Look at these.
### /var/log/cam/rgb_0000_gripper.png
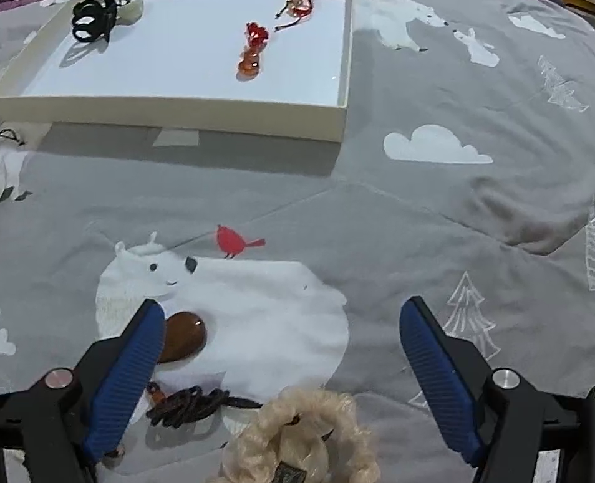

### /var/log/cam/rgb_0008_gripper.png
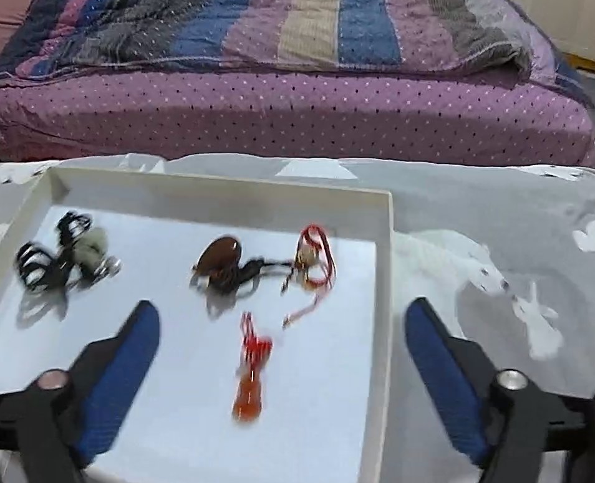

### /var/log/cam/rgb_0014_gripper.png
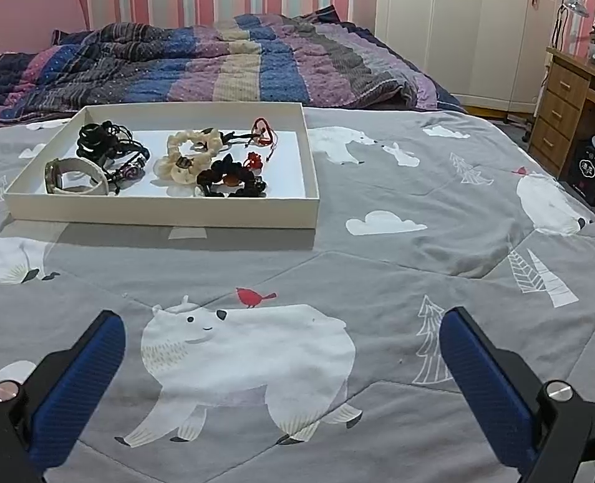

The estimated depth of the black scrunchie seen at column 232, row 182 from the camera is 40.6 cm.
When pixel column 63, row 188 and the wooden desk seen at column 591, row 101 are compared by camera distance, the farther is the wooden desk seen at column 591, row 101.
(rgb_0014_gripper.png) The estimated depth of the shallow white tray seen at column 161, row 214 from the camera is 34.1 cm.
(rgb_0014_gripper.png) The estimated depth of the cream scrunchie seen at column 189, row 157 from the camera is 43.5 cm.
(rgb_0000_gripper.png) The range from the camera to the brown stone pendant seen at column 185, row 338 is 19.5 cm.
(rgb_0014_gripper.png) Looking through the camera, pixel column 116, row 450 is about 18.9 cm away.
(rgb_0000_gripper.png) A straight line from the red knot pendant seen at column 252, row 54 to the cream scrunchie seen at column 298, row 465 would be 30.2 cm long.
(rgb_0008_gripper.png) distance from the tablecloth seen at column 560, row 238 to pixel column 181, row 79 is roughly 96.6 cm
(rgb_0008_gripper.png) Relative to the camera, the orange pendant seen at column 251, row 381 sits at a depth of 24.0 cm.
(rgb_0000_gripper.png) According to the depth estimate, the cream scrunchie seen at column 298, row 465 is 16.4 cm from the camera.
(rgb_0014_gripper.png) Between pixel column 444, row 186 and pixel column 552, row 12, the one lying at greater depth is pixel column 552, row 12.
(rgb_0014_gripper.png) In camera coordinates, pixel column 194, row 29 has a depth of 227.7 cm.
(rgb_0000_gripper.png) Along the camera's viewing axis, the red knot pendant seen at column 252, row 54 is 29.8 cm out.
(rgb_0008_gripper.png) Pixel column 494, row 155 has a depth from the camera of 91.4 cm.
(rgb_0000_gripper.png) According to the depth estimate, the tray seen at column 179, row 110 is 24.9 cm from the camera.
